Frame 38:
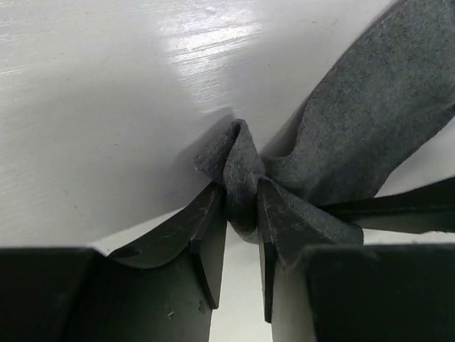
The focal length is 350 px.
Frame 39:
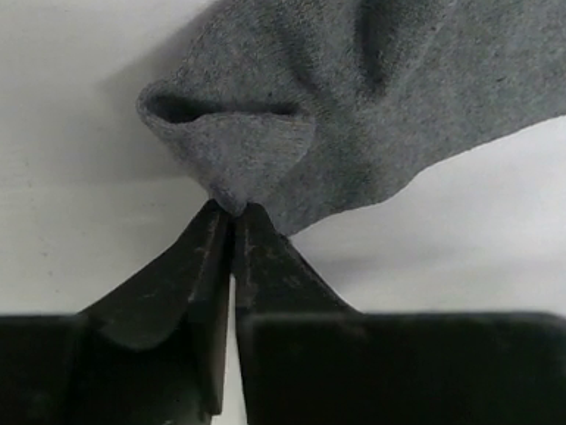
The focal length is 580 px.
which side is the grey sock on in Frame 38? Right
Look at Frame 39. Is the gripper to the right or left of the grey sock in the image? Left
